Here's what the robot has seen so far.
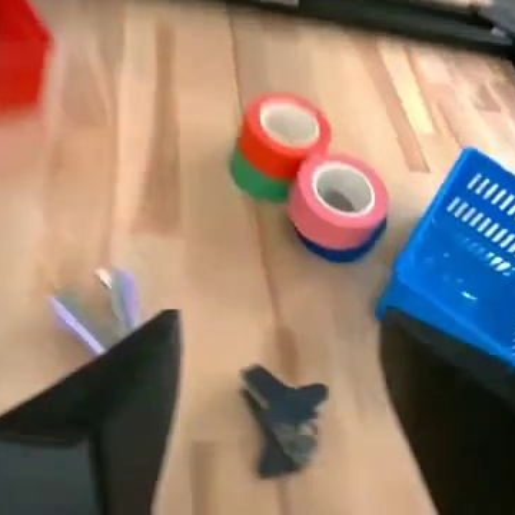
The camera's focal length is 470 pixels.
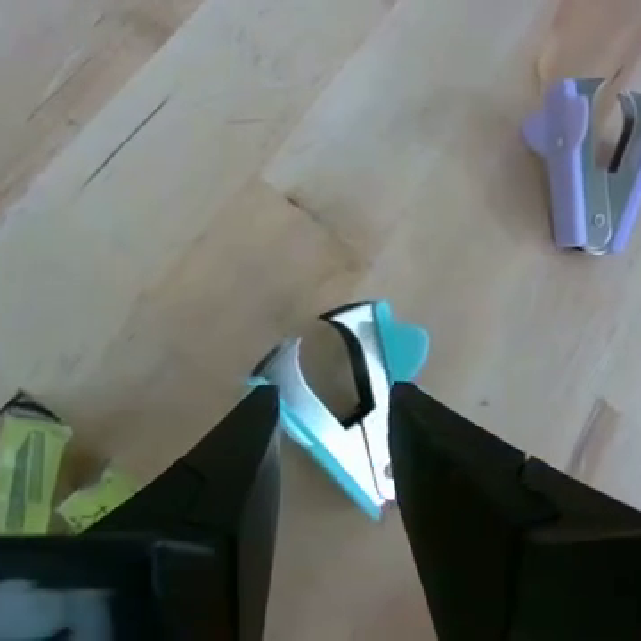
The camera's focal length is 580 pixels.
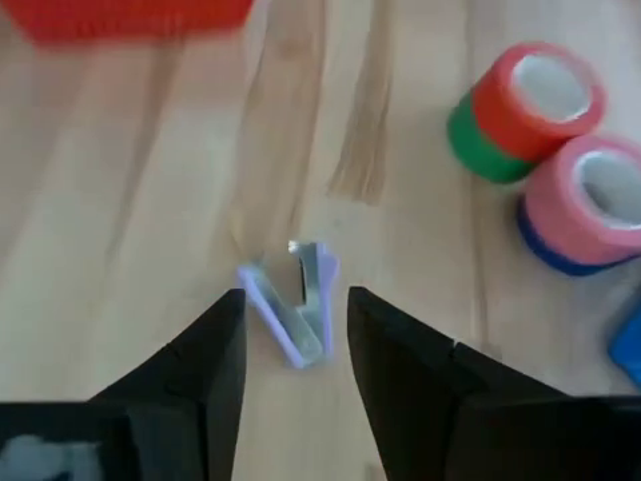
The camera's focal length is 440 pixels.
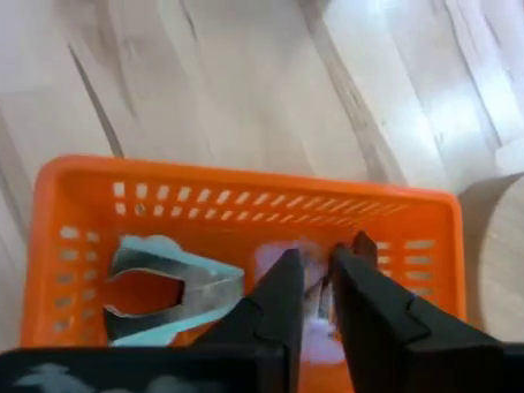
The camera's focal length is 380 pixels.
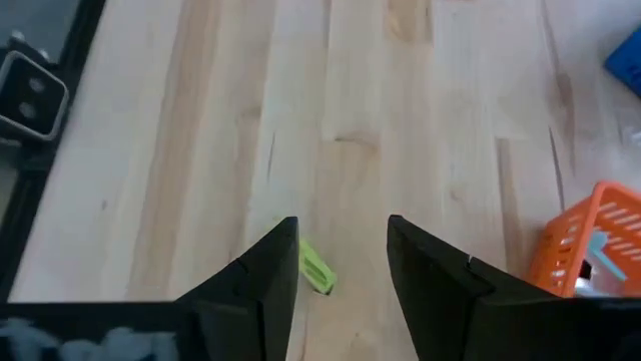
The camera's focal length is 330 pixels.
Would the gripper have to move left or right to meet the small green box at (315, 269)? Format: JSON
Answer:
{"estimate": "left"}
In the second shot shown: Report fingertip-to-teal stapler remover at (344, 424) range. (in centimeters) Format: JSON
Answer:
{"estimate_cm": 5.1}
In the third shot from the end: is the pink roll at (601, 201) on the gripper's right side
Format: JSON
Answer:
{"estimate": true}
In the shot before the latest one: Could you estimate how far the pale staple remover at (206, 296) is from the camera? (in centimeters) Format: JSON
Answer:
{"estimate_cm": 15.3}
